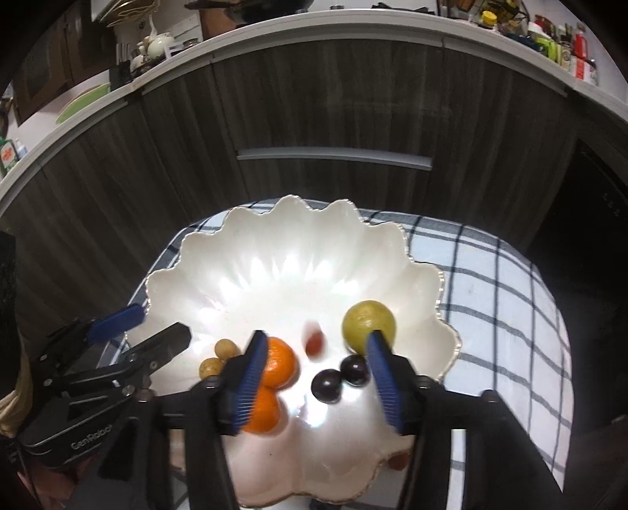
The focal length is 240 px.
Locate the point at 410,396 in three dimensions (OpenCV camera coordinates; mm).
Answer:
(31, 42, 69)

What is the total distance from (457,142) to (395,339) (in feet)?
1.772

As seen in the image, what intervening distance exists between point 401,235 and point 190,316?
0.230m

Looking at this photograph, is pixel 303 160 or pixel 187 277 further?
pixel 303 160

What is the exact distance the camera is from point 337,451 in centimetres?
14.5

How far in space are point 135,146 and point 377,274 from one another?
928 mm

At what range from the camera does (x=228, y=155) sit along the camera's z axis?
2.264 ft

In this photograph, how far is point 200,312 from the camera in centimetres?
24.0

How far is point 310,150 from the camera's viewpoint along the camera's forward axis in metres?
0.619

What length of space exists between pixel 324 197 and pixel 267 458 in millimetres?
705

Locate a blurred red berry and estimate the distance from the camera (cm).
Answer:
(315, 341), 21.5 cm

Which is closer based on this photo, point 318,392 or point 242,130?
point 318,392

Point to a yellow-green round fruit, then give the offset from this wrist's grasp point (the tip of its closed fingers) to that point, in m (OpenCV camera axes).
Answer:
(367, 322), offset (0.038, 0.003, 0.053)

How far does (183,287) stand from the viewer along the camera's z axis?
23.4cm

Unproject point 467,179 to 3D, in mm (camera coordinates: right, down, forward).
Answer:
(408, -251, 532)

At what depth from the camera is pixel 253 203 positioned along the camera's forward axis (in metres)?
0.380

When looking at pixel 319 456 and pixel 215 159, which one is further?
pixel 215 159

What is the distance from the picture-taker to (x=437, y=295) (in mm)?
177

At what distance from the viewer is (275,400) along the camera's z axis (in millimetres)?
163
